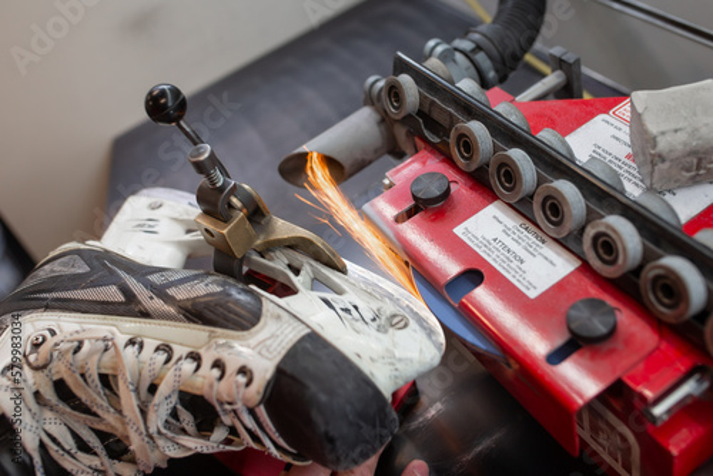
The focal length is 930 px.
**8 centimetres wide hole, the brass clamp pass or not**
Yes

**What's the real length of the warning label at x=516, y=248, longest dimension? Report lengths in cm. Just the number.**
8.5

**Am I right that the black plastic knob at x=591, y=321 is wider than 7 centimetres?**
No

